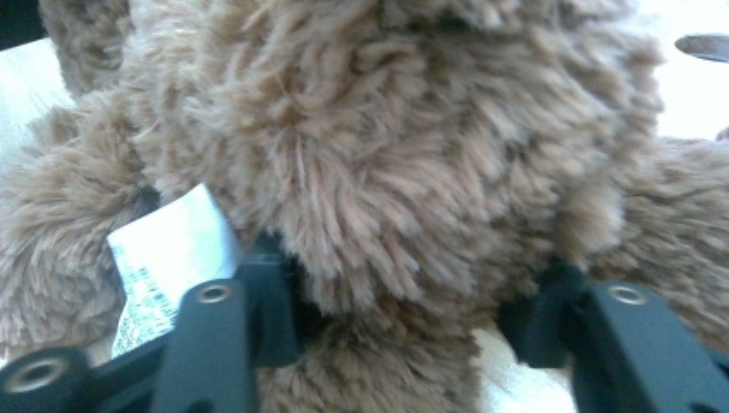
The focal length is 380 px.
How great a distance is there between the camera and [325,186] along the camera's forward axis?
0.234 ft

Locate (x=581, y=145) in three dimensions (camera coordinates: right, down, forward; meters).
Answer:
(0.038, -0.011, 0.065)

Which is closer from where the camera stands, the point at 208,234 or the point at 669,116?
the point at 208,234

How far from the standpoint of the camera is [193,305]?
0.07 metres

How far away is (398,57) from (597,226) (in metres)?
0.05

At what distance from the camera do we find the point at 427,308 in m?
0.07

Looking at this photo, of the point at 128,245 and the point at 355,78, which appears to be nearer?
the point at 355,78

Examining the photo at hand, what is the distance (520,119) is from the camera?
66mm

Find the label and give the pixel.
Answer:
(165, 250)

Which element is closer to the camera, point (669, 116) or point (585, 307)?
point (585, 307)

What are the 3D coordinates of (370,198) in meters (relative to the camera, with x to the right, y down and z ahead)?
(0.001, -0.001, 0.070)

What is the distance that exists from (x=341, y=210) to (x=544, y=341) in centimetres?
5.0

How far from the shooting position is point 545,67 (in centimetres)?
6.5

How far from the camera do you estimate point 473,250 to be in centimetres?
7.0

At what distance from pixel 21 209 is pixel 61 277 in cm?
2.5

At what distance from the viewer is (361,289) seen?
0.07m

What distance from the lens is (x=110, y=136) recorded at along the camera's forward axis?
125 millimetres

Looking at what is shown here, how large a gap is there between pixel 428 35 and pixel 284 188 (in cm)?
3.9
